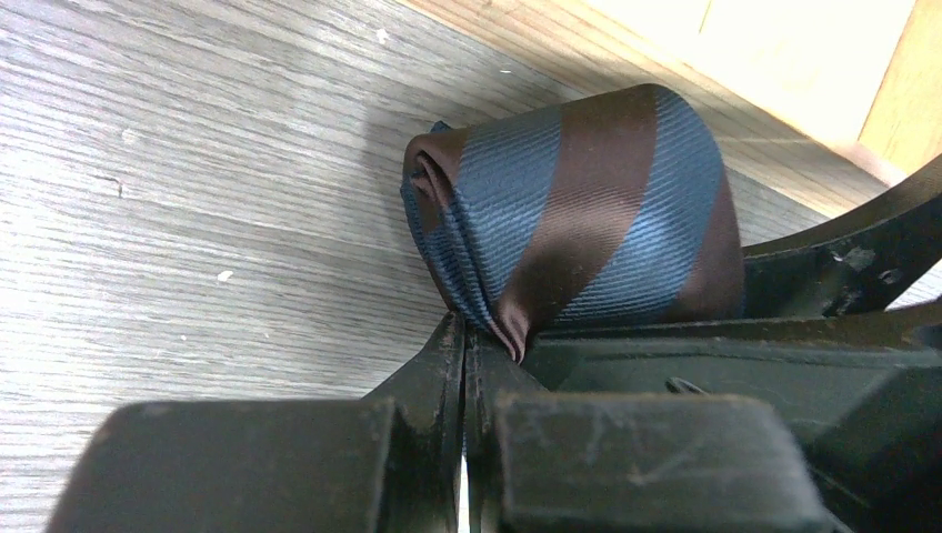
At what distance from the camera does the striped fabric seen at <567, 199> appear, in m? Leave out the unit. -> 0.104
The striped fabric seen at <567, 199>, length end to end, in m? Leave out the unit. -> 0.074
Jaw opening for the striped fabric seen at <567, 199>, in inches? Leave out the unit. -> 2.0
